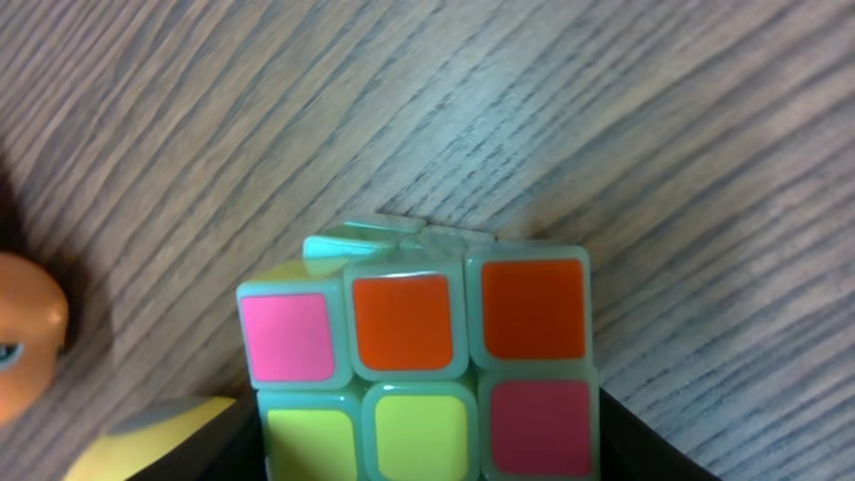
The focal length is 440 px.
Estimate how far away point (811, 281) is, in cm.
10.4
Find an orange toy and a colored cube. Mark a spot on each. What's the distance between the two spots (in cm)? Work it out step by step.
Orange toy: pixel (34, 305), depth ~ 13.2 cm
Colored cube: pixel (420, 414), depth ~ 6.9 cm
Difference in the image plane ~ 11.9 cm
Depth difference = 13.2 - 6.9 = 6.3 cm
Distance = sqrt(difference in the image plane**2 + depth difference**2) = sqrt(11.9**2 + 6.3**2) = 13.5 cm
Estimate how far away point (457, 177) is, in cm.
12.2
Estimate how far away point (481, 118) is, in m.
0.119
